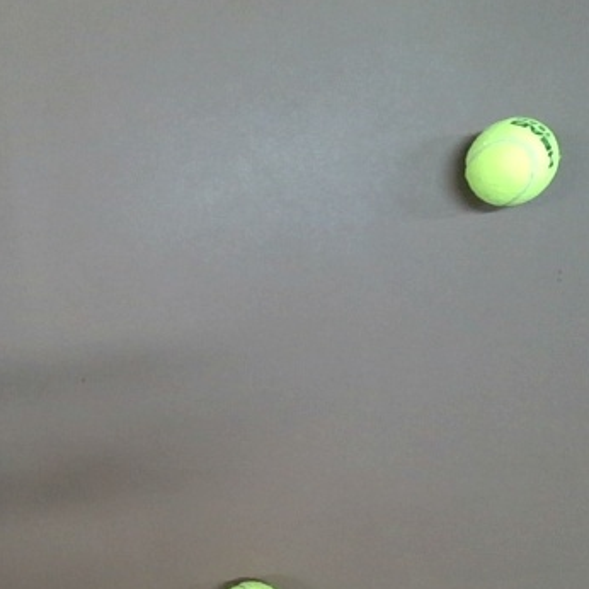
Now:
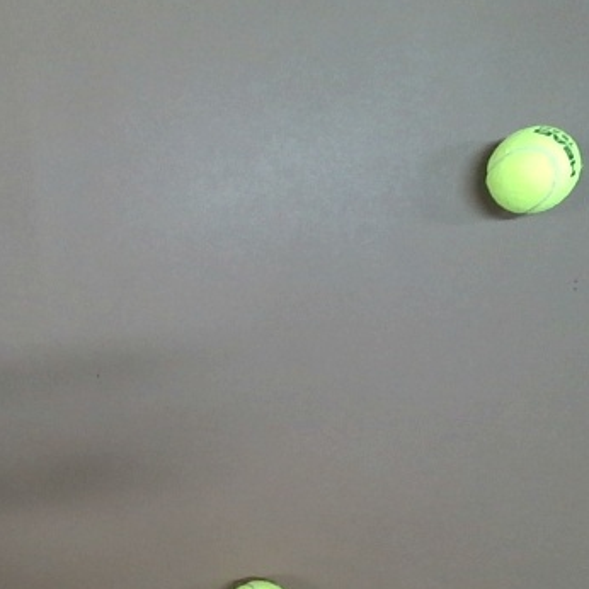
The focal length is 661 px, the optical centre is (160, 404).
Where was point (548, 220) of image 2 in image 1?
[529, 212]
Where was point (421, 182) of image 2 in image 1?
[400, 178]
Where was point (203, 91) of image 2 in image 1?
[179, 92]
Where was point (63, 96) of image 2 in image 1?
[39, 102]
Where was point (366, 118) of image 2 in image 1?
[343, 115]
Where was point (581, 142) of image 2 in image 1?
[559, 132]
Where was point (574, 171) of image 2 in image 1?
[552, 161]
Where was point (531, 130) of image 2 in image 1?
[509, 122]
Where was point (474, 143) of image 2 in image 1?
[452, 137]
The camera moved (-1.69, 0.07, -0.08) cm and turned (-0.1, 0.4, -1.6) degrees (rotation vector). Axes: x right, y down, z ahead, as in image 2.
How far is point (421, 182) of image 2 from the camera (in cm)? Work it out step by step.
Match in image 1: (400, 178)
Lens distortion: small
Corrected for the turn = (400, 178) rotated by (0.1, -0.4, 1.6) degrees = (401, 184)
Parallax in x = 401 - 421 = -20 px
Pixels from centre = 401 - 160 = 241 px
Depth = (focal length * move right - pixels from centre * move ahead) / parallax = (661 * (-1.69) - 241 * (-0.08)) / (-20) = (-1117.09 - (-19.28)) / (-20) = -1097.81 / (-20) = 54.9 cm
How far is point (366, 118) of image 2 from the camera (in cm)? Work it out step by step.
Match in image 1: (343, 115)
Lens distortion: small
Corrected for the turn = (343, 115) rotated by (0.1, -0.4, 1.6) degrees = (346, 119)
Parallax in x = 346 - 366 = -20 px
Pixels from centre = 346 - 160 = 186 px
Depth = (focal length * move right - pixels from centre * move ahead) / parallax = (661 * (-1.69) - 186 * (-0.08)) / (-20) = (-1117.09 - (-14.88)) / (-20) = -1102.21 / (-20) = 55.1 cm
